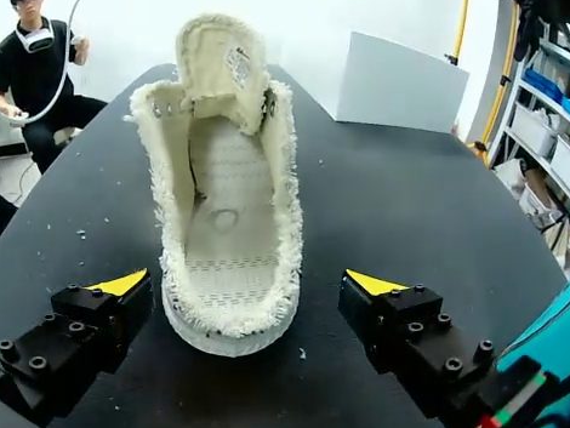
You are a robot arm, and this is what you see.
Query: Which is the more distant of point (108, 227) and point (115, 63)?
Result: point (115, 63)
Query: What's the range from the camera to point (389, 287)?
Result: approx. 0.089 metres
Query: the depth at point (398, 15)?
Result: approx. 1.154 metres
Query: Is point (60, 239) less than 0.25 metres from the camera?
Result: yes
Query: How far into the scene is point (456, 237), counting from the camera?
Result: approx. 0.215 metres
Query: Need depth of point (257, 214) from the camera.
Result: approx. 0.188 metres
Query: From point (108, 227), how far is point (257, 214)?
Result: approx. 0.118 metres
